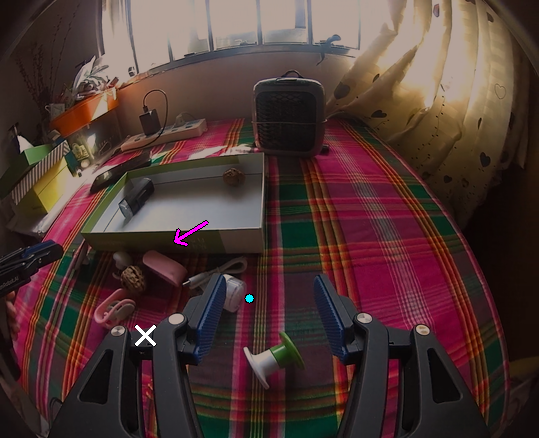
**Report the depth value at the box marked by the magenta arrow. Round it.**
About 19 centimeters.

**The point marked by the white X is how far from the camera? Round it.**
About 7 centimeters.

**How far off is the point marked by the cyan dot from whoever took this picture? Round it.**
About 17 centimeters.

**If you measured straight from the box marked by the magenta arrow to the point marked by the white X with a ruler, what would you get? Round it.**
About 13 centimeters.

